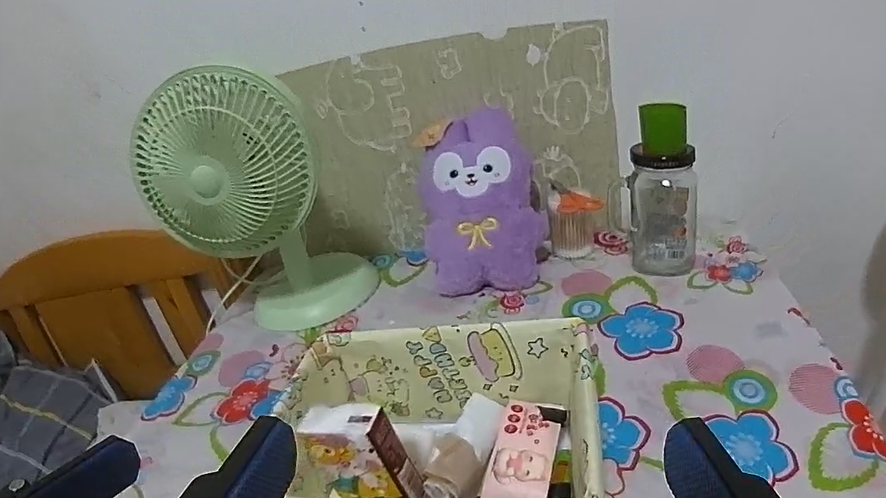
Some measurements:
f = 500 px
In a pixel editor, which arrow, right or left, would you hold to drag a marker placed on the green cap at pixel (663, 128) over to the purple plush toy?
left

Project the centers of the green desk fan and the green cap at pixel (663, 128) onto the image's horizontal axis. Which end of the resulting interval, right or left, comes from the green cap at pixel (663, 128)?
right

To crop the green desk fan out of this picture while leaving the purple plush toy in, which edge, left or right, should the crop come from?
left

